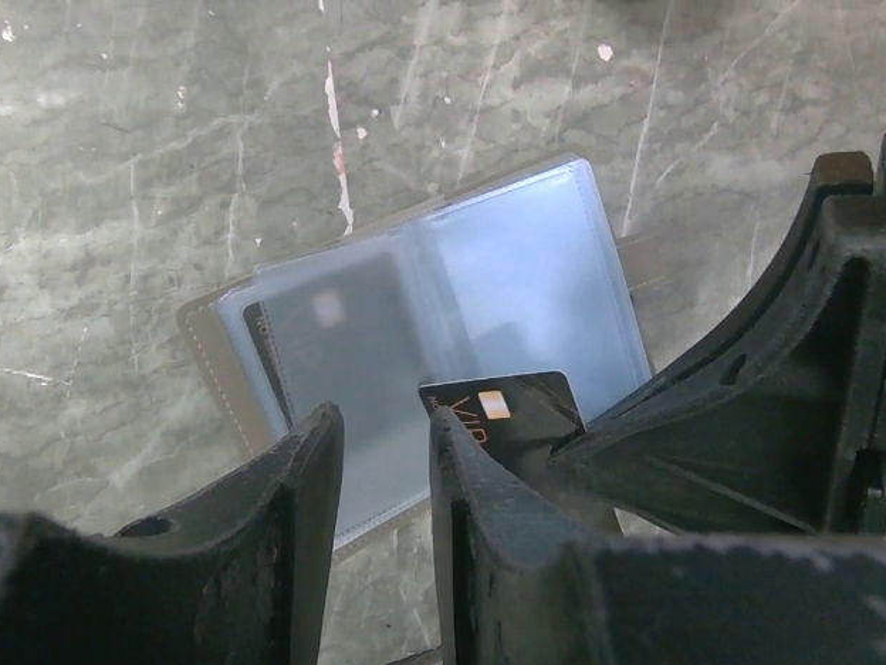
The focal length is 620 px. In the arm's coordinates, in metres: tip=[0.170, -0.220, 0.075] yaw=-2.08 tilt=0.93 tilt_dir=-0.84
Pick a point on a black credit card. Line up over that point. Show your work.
Black credit card: at (518, 411)
Going straight down, the gripper lands at: (312, 389)
Gap right in the picture ≈ 0.059 m
Gap up in the picture ≈ -0.005 m
Picture right, in the arm's axes = (cos(yaw), sin(yaw)) = (cos(-2.08), sin(-2.08)) = (-0.487, -0.873)
Picture up, in the arm's axes = (-sin(yaw), cos(yaw)) = (0.873, -0.487)
Move = gap right × picture right + gap up × picture up = 0.059 × (-0.487, -0.873) + (-0.005) × (0.873, -0.487) = (-0.033, -0.049) m
Goal = tip + move = (0.170, -0.220) + (-0.033, -0.049) = (0.137, -0.269) m
Distance to move = √((-0.033)² + (-0.049)²) = 0.059 m
Lined up already (within 0.02 m)? 0.059 ≥ 0.02, so no
